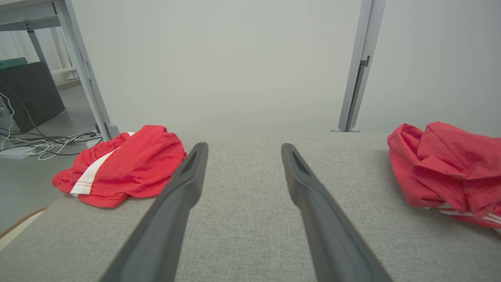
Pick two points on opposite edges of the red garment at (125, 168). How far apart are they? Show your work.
Real size ≈ 20.4 cm
Endpoints: (58, 189), (184, 150)
Size in the image = sqrt((184 - 58)^2 + (189 - 150)^2) = 132 px
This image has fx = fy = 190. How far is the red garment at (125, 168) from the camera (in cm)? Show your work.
Distance = focal length * real size / size in the image = 190 * 20.4 / 132 = 29.4 cm
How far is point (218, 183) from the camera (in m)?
0.291
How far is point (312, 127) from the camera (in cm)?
73.8
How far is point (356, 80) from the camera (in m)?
0.665
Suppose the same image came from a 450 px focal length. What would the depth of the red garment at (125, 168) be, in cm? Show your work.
Distance = focal length * real size / size in the image = 450 * 20.4 / 132 = 69.5 cm
